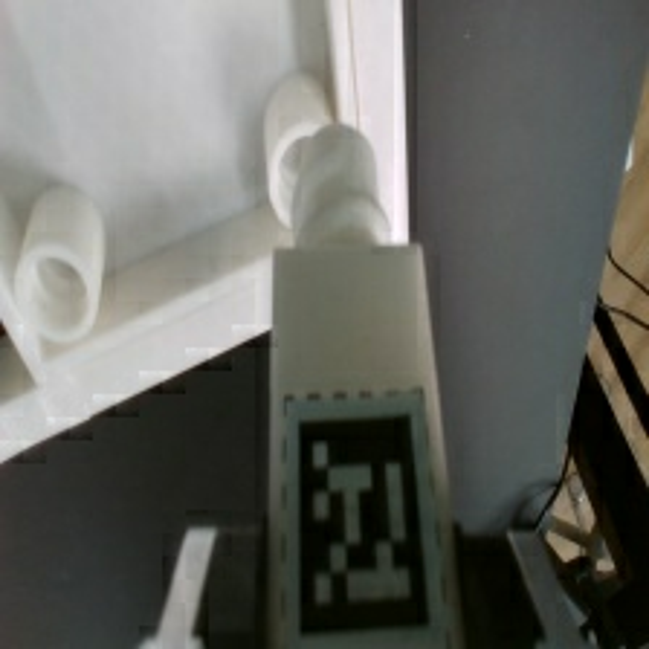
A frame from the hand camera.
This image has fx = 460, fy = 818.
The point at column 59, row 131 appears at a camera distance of 20 centimeters.
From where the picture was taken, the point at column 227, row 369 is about 28 centimeters away.
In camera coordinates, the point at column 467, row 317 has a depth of 31 centimeters.
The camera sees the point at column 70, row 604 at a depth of 35 centimeters.
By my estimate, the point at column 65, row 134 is 20 centimeters from the camera.
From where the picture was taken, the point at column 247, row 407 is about 30 centimeters away.
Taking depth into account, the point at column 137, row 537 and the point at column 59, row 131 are 19 centimeters apart.
